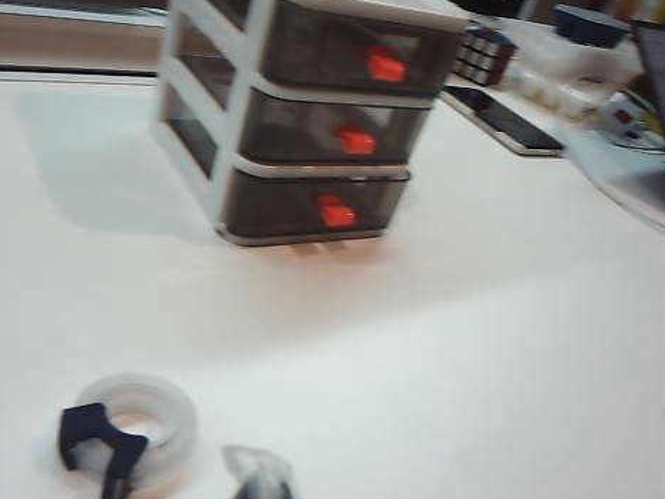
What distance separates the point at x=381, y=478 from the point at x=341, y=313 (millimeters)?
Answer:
About 112 millimeters.
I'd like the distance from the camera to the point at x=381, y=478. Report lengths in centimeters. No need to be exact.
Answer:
About 29 centimeters.
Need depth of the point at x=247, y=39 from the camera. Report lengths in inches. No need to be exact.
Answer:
About 15 inches.
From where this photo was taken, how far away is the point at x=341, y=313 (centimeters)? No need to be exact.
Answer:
About 38 centimeters.
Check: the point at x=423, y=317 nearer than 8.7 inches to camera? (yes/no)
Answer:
No.
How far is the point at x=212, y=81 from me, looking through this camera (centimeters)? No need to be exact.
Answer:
About 43 centimeters.
